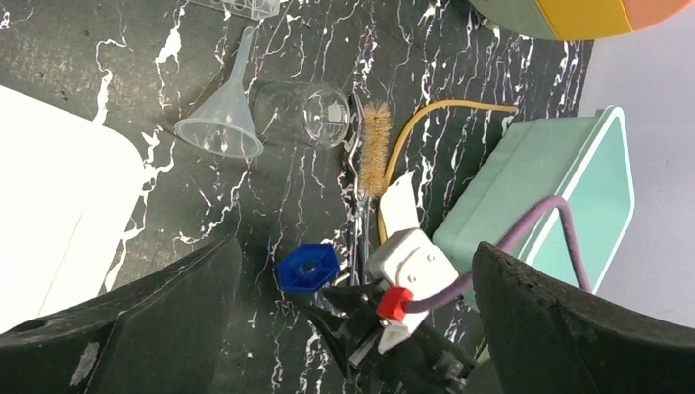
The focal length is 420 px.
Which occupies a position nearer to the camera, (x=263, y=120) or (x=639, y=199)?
(x=263, y=120)

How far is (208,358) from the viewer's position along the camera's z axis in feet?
0.395

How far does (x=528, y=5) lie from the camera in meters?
0.450

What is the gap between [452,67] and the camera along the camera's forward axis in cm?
52.2

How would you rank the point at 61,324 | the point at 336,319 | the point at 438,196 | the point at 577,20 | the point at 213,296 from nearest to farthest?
the point at 61,324
the point at 213,296
the point at 336,319
the point at 577,20
the point at 438,196

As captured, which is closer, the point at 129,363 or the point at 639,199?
the point at 129,363

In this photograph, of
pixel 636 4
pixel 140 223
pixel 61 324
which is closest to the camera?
pixel 61 324

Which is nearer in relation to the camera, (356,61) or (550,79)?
(356,61)

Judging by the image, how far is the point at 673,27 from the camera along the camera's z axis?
0.711 m

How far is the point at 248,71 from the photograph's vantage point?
352mm

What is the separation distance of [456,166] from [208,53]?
1.147 feet

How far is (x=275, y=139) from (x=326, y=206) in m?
0.097

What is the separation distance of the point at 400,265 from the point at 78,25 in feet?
0.836

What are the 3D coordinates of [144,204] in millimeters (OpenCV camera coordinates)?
(-151, 5, 319)

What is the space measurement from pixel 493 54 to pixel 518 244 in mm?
281

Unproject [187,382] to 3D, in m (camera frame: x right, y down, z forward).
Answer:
(-0.040, 0.046, 0.106)

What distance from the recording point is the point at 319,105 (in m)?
0.321

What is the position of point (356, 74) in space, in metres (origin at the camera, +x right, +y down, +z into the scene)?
(0.010, -0.123, 0.427)

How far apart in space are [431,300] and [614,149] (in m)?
0.472

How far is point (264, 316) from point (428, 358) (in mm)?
173

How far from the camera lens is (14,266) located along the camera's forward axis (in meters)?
0.263

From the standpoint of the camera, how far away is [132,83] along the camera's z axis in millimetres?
300

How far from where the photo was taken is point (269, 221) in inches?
15.42
